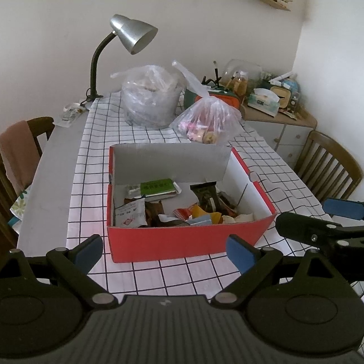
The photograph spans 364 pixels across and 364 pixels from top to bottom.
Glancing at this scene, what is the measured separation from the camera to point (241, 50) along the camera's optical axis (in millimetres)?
977

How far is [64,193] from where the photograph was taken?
0.42 meters

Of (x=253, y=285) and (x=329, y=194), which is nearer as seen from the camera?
(x=253, y=285)

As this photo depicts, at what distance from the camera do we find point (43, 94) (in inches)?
31.02

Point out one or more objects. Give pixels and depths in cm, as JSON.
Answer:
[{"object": "green packet", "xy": [159, 186], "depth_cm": 45.8}, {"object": "red cardboard box", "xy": [183, 242], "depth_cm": 31.1}, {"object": "larger bag", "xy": [150, 95], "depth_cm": 63.2}, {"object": "white packet", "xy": [129, 215], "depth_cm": 33.3}, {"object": "silver desk lamp", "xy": [134, 34], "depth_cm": 56.0}, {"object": "dark brown packet", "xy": [204, 193], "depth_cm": 40.8}]

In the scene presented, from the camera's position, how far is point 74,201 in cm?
40.9

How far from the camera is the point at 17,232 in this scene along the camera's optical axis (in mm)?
549

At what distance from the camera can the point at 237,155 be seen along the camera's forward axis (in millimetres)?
455

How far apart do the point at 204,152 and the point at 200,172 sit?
5.2cm

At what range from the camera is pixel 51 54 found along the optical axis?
2.256 ft

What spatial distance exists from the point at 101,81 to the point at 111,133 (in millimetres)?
419

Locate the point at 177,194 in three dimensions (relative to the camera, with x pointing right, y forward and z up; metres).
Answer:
(-0.012, 0.475, -0.029)

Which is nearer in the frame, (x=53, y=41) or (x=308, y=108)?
(x=53, y=41)

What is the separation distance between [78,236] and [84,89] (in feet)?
2.64

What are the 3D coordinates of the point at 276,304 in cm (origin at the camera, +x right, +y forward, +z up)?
(3.0, 5.2, -3.7)

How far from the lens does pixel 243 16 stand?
2.760 ft

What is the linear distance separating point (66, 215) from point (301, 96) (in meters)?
1.45

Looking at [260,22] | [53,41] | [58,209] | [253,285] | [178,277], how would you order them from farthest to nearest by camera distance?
[260,22] > [53,41] > [58,209] > [178,277] > [253,285]
